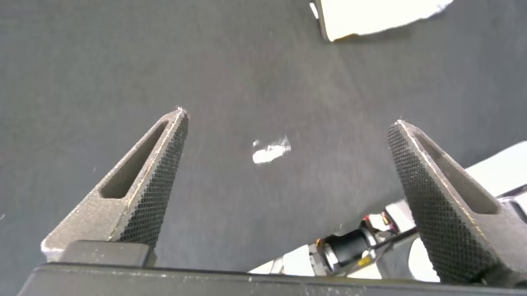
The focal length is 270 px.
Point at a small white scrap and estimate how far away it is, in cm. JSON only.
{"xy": [275, 150], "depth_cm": 40.0}
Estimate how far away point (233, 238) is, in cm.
37.9
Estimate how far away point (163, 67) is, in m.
0.40
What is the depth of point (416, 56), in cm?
44.3
